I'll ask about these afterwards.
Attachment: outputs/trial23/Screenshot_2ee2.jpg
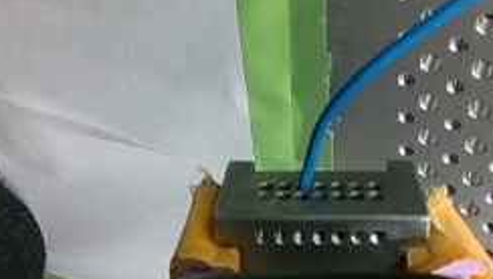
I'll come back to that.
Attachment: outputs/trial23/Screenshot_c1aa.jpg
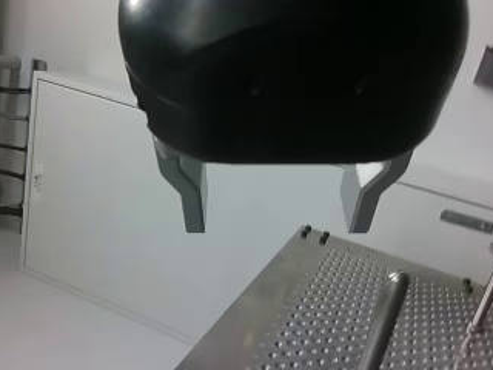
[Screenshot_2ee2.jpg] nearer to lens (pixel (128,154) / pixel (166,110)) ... Pixel (166,110).
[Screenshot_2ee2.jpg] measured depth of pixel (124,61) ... 33.4 centimetres.
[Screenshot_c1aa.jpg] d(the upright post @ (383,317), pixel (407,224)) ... 92.4 centimetres.
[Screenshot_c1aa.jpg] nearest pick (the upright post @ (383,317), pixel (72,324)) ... The upright post @ (383,317).
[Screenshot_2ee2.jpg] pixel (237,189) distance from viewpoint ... 13.0 centimetres.
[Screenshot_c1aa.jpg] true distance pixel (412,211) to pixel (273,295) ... 69.6 centimetres.
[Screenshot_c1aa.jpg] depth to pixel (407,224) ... 111.9 centimetres.
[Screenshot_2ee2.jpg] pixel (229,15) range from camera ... 26.9 centimetres.
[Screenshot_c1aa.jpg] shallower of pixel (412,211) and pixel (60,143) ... Pixel (412,211).
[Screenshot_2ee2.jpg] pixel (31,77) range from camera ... 39.6 centimetres.
